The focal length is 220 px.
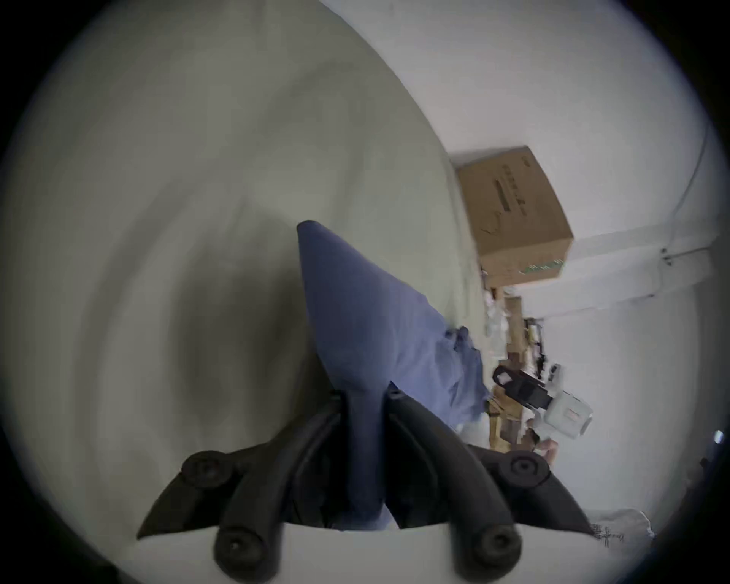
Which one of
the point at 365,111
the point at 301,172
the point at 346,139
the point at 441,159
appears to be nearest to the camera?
the point at 301,172

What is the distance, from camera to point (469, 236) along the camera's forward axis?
0.666m

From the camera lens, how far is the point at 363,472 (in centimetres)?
7.0

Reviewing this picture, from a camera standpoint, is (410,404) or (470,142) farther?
(470,142)

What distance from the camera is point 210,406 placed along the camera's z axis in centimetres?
7.3

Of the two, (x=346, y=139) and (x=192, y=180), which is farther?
(x=346, y=139)

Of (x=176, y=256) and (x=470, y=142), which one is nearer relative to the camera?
(x=176, y=256)

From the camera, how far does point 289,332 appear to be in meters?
0.115

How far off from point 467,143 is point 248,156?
118.9 cm

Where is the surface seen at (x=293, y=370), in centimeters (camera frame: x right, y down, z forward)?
(-4.1, 4.4, 11.3)

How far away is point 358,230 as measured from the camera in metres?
0.179

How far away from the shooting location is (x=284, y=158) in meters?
0.127

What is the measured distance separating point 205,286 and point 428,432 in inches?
4.33

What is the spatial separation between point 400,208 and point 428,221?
9.5 centimetres

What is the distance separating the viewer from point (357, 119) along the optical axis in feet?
0.710

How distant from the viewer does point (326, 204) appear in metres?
0.154

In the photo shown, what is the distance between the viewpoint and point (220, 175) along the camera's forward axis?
9.0cm

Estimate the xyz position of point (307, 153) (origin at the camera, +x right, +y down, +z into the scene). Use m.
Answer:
(-0.046, -0.110, 0.144)

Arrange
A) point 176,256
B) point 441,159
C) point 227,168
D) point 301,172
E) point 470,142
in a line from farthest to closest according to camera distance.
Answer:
point 470,142, point 441,159, point 301,172, point 227,168, point 176,256

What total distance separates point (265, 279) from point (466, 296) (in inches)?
18.01

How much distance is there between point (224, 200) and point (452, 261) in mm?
403

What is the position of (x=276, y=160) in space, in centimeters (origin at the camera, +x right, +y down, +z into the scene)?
(-6.0, -9.0, 12.1)
